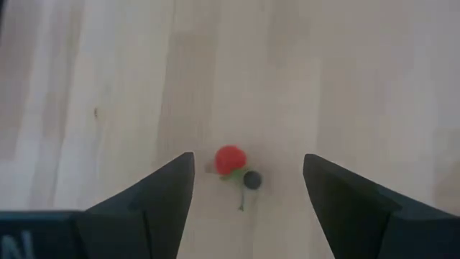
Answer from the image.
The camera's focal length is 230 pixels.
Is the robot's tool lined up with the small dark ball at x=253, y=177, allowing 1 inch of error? no
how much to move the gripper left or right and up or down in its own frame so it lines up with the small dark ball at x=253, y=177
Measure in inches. right: 0.4 / down: 2.2
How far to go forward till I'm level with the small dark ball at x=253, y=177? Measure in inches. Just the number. 3.1
